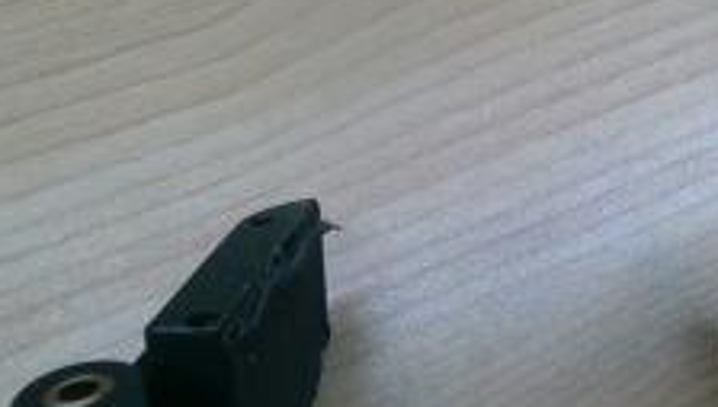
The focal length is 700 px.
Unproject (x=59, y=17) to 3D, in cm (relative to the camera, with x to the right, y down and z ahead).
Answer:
(-6.0, -3.8, 15.2)

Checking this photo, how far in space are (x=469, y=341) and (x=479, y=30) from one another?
0.064m

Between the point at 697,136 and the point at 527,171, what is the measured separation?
1.28 inches

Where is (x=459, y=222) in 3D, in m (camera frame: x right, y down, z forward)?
(0.017, 0.003, 0.117)

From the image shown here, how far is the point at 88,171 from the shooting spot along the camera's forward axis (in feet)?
0.432

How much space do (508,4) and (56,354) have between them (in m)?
0.103

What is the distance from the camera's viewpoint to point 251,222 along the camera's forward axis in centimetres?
9.1

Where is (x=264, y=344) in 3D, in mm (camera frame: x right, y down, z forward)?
(-10, 15, 76)

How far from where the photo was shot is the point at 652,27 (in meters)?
0.134

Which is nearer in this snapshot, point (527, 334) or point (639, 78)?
point (527, 334)

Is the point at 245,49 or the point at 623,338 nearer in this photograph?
the point at 623,338

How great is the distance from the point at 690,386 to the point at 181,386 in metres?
0.074

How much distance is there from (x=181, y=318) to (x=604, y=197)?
0.249 ft

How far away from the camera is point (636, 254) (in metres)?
0.110

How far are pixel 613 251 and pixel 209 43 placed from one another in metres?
0.088

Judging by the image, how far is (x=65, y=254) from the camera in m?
0.124

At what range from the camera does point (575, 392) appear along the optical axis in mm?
101

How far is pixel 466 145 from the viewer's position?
4.91 inches

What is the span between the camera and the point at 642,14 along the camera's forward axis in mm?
135

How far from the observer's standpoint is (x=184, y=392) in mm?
70

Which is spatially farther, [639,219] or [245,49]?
[245,49]
